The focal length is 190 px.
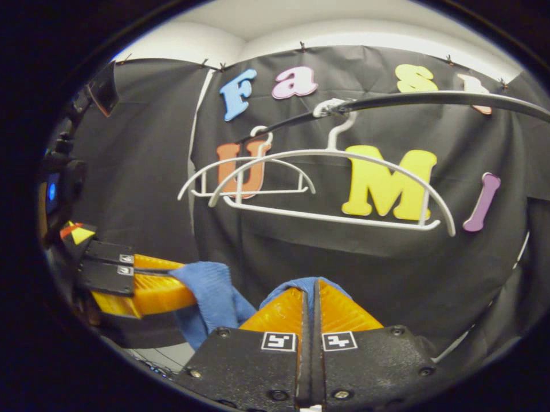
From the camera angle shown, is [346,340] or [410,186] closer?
[346,340]

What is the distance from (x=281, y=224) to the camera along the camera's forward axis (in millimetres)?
748

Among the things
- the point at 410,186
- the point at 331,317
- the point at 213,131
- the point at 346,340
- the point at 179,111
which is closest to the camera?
the point at 346,340

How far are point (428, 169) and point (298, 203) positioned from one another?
530mm

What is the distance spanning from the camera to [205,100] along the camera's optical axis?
2.782 ft

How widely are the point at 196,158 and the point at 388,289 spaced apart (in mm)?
1141

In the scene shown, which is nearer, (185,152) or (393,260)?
(393,260)

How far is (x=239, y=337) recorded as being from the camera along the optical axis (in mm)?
56

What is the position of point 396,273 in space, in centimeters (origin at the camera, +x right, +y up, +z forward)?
(47.3, -31.3, 57.2)

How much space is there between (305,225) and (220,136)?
0.610 metres

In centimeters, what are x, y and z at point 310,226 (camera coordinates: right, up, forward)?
(13.5, -9.2, 70.0)

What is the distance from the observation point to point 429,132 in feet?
1.466

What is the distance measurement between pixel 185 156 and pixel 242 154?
321mm

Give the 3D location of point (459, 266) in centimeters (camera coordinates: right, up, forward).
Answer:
(74.9, -29.5, 42.9)

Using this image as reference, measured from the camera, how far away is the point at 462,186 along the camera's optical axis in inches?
16.21

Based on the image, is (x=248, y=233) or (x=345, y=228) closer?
(x=345, y=228)

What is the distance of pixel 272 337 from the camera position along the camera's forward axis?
56 millimetres

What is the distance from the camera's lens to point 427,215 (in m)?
0.498

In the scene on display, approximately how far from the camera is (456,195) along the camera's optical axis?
16.82 inches

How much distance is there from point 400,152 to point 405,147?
0.031m

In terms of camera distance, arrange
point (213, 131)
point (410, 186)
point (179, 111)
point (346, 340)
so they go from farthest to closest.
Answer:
point (213, 131) > point (179, 111) > point (410, 186) > point (346, 340)

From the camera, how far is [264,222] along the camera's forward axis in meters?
0.778

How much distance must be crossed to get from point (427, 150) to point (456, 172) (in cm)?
15.4
